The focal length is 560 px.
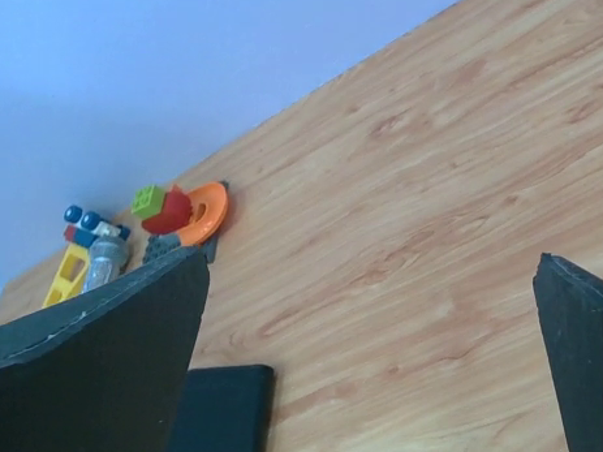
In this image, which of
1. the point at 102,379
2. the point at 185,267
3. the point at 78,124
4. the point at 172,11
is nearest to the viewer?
the point at 102,379

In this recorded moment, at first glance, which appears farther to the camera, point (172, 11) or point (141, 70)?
point (141, 70)

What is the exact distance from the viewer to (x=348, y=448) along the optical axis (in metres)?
0.461

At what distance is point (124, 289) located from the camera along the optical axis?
0.404 ft

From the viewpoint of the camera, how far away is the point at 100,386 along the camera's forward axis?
0.343 feet

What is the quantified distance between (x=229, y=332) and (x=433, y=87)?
13.99 inches

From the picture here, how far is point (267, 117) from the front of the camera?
81.7cm

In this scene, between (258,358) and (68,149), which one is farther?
(68,149)

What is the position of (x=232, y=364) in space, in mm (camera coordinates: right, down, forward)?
(-67, 140, 597)

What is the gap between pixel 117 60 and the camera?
73.9 cm

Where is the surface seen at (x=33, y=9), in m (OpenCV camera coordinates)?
(-0.305, -0.250, 0.683)

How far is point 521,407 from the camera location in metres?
0.388

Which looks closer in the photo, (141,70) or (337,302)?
(337,302)

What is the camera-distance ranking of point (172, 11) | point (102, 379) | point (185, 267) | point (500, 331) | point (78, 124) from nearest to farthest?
point (102, 379) < point (185, 267) < point (500, 331) < point (172, 11) < point (78, 124)

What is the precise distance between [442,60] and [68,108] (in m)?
0.498

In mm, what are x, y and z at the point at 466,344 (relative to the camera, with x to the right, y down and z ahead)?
(134, 96, 440)

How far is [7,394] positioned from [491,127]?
52.9 cm

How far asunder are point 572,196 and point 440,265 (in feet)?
0.426

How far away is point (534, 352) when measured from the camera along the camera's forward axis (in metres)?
0.401

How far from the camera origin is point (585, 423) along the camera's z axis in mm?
105

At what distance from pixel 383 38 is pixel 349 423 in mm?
493

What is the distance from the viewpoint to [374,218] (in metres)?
0.579

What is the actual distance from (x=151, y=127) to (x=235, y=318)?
336 mm
